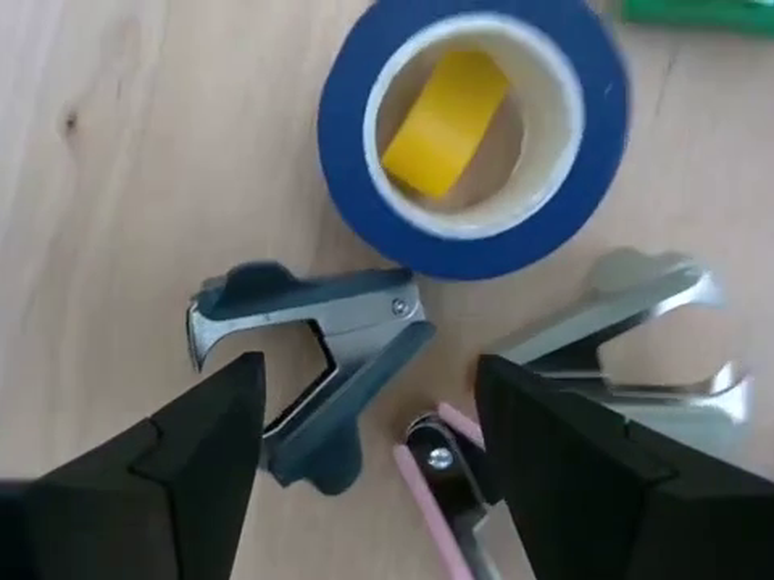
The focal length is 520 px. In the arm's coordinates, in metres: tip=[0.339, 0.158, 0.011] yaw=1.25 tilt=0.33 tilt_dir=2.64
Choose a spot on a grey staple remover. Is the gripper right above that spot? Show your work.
Grey staple remover: at (365, 323)
Going straight down, the gripper lands at: (372, 371)
Error right in the image ~ -0.002 m
Error up in the image ~ 0.011 m
Image right, in the arm's axes = (cos(yaw), sin(yaw)) = (cos(1.25), sin(1.25)) = (0.315, 0.949)
Image up, in the arm's axes = (-sin(yaw), cos(yaw)) = (-0.949, 0.315)
Move = error right * image right + error up * image up = -0.002 * (0.315, 0.949) + 0.011 * (-0.949, 0.315) = (-0.011, 0.002) m
Goal = tip + move = (0.339, 0.158) + (-0.011, 0.002) = (0.328, 0.160) m
Length of the move = sqrt((-0.011)**2 + 0.002**2) = 0.011 m
Lined up (within 0.02 m)? 0.011 < 0.02, so yes
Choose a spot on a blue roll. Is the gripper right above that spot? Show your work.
Blue roll: at (474, 136)
Going straight down, the gripper lands at: (372, 371)
Error right in the image ~ 0.023 m
Error up in the image ~ 0.052 m
Image right, in the arm's axes = (cos(yaw), sin(yaw)) = (cos(1.25), sin(1.25)) = (0.315, 0.949)
Image up, in the arm's axes = (-sin(yaw), cos(yaw)) = (-0.949, 0.315)
Move = error right * image right + error up * image up = 0.023 * (0.315, 0.949) + 0.052 * (-0.949, 0.315) = (-0.042, 0.038) m
Goal = tip + move = (0.339, 0.158) + (-0.042, 0.038) = (0.297, 0.196) m
Length of the move = sqrt((-0.042)**2 + 0.038**2) = 0.057 m
Lined up (within 0.02 m)? 0.057 >= 0.02, so no
